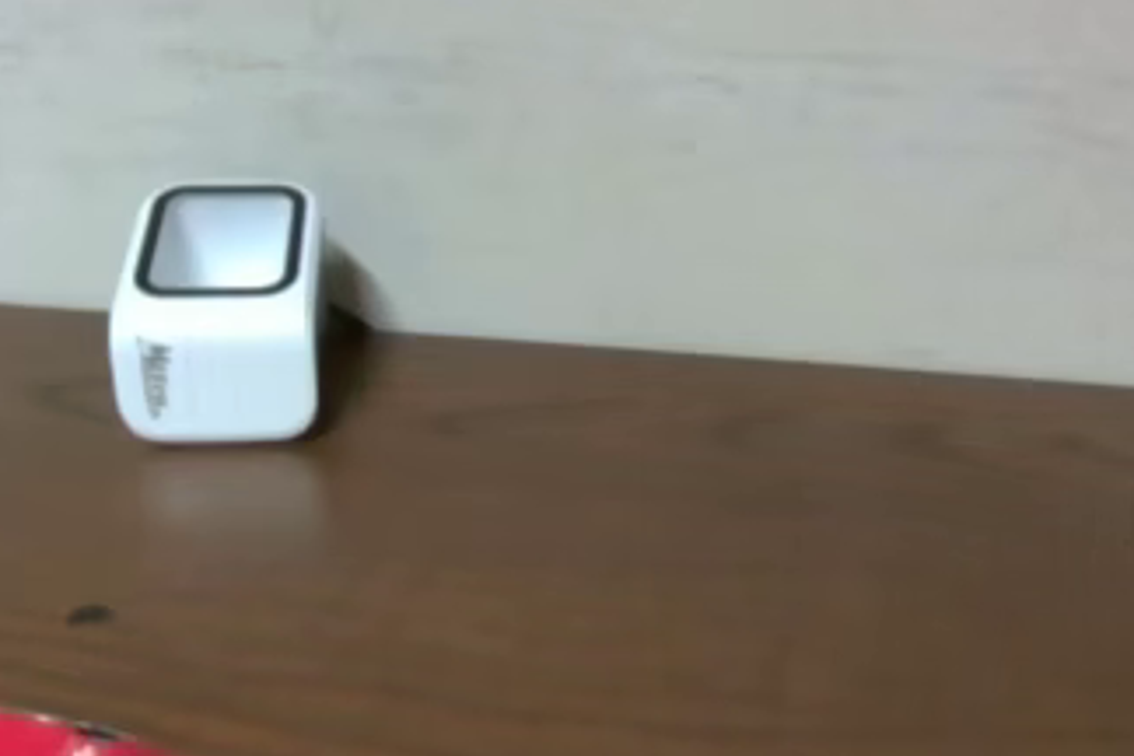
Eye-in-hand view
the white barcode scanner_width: 3.4 inches
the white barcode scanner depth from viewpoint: 18.9 inches
